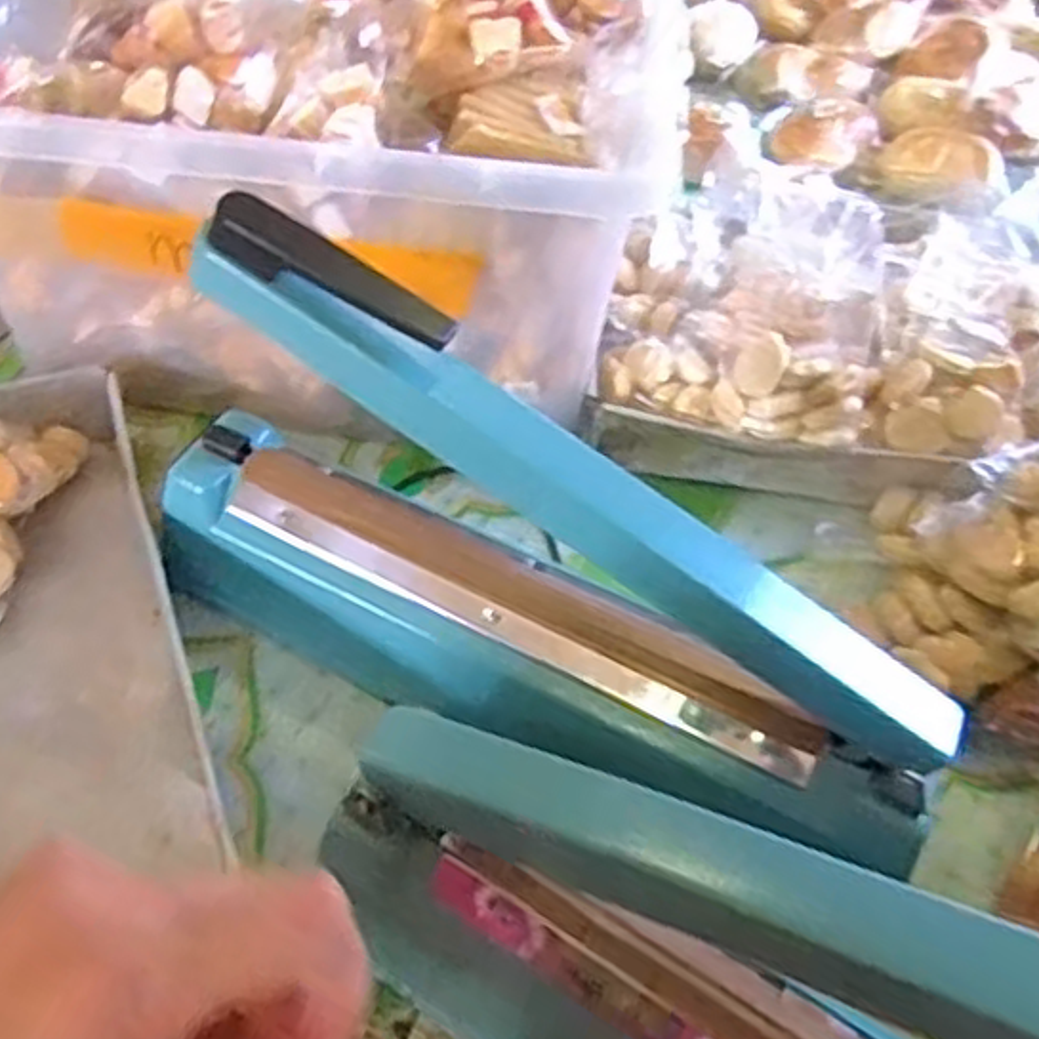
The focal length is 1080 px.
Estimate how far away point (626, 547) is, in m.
0.433
